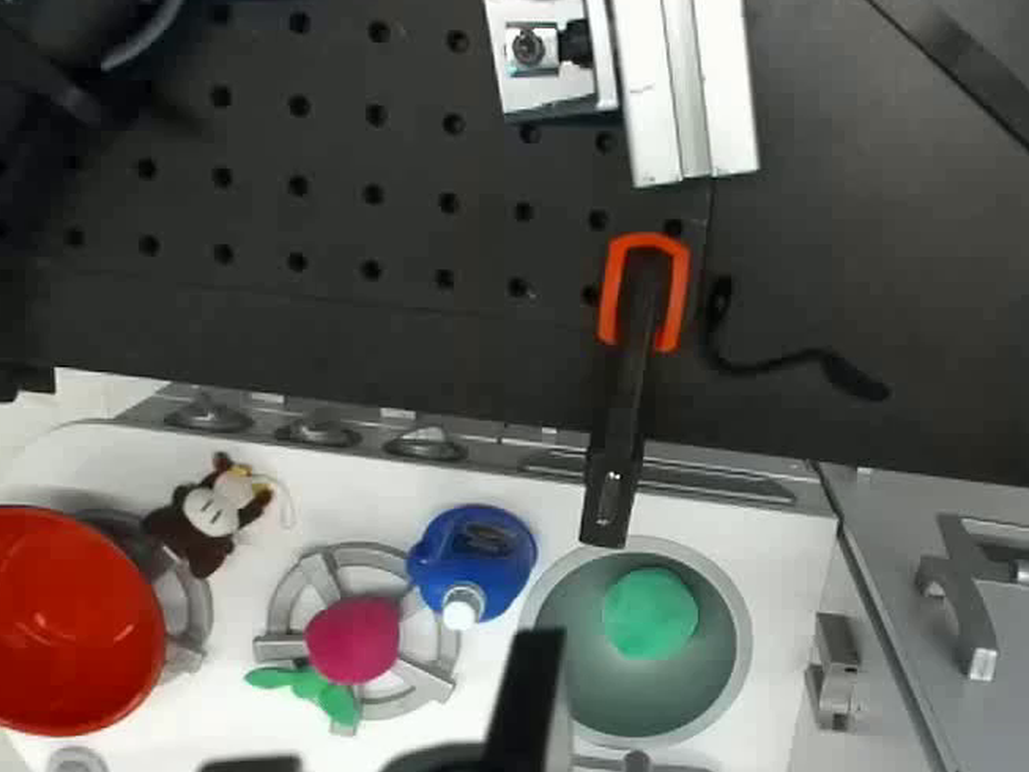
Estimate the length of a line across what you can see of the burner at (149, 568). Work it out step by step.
Real size ≈ 11.4 cm
Edges: (118, 511), (201, 661)
Apparent size = sqrt((201 - 118)^2 + (661 - 511)^2) = 171 px
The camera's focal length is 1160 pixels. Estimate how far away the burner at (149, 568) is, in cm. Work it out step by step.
Depth = focal length * real size / apparent size = 1160 * 11.4 / 171 = 77.3 cm
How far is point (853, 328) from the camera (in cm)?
44.1
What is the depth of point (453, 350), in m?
0.442
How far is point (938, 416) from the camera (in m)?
0.453
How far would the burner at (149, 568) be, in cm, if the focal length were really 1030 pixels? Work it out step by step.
Depth = focal length * real size / apparent size = 1030 * 11.4 / 171 = 68.7 cm
